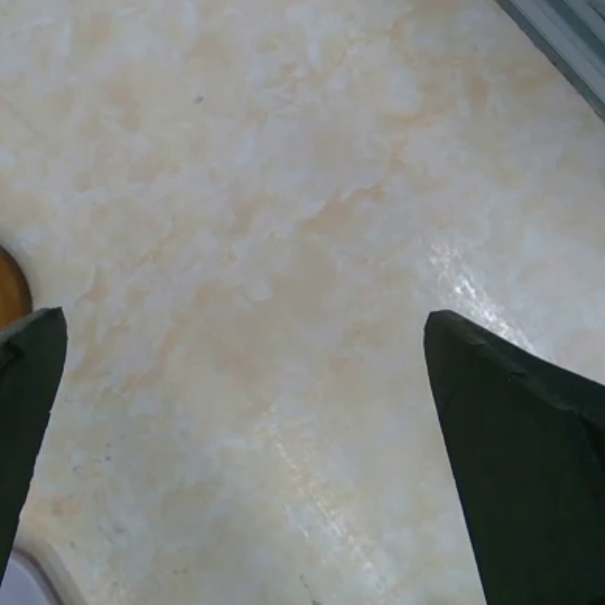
To reach the metal rail seen at 587,45, the hand has to go right.
The distance between the lens and the metal rail seen at 587,45 is 0.333 m.
